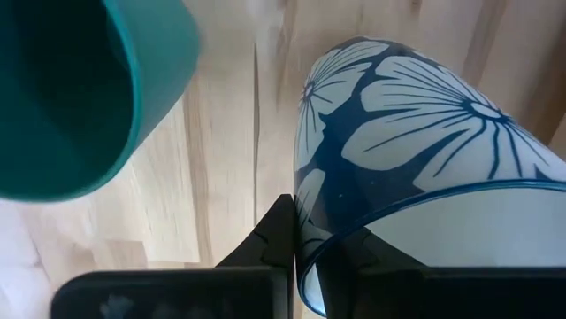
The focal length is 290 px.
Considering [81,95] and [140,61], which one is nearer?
[140,61]

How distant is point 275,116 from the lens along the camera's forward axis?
179 millimetres

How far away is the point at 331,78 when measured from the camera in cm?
11.6

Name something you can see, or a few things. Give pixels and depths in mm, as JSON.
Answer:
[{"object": "tilted blue floral cup", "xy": [416, 151], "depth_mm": 73}]

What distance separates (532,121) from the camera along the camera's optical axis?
0.175 m

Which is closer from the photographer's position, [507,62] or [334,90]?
[334,90]

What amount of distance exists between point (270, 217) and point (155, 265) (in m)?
0.195

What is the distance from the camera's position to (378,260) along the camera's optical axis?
0.061 m

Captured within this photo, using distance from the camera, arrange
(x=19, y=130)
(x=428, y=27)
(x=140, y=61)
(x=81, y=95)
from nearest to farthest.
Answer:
(x=140, y=61), (x=19, y=130), (x=81, y=95), (x=428, y=27)

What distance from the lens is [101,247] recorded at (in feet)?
0.749

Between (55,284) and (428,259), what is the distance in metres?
0.297

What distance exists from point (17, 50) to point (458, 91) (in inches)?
6.46

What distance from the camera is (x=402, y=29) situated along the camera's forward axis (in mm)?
156

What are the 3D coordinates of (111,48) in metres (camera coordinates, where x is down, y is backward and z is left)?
(-0.062, -0.160, 0.095)

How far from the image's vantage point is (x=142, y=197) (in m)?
0.206

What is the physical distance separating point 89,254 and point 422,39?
28.4cm

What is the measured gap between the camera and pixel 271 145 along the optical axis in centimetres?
18.7

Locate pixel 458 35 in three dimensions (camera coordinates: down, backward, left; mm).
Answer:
(-67, -157, -97)
